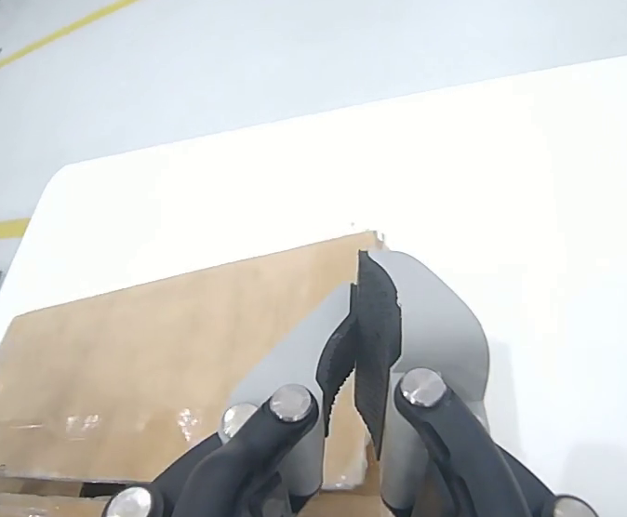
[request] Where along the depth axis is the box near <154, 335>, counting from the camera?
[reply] About 26.5 cm
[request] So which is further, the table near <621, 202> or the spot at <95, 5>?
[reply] The spot at <95, 5>
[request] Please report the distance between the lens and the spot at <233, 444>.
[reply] About 8.0 cm
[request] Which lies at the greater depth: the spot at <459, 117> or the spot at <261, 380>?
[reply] The spot at <459, 117>
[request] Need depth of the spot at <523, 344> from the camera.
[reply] About 30.7 cm
